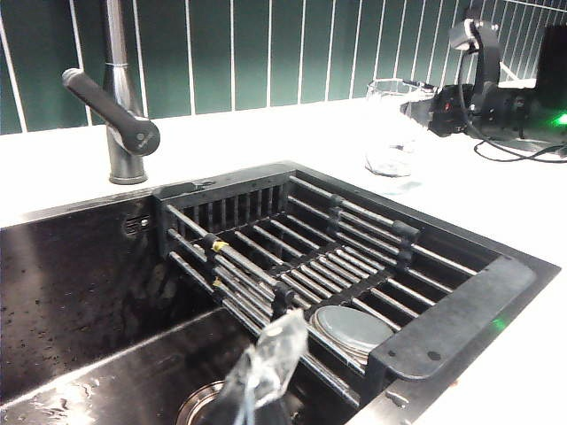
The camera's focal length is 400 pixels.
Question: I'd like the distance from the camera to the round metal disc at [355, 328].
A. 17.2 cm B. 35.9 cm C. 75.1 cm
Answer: B

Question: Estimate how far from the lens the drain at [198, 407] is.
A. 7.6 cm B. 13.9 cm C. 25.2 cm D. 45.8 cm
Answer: D

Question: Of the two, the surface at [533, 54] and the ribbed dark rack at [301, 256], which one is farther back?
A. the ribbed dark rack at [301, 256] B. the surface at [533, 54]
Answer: B

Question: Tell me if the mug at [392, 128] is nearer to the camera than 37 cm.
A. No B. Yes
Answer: A

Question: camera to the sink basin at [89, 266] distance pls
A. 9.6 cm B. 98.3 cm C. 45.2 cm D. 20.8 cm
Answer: C

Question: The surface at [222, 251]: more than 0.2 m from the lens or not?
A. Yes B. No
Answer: A

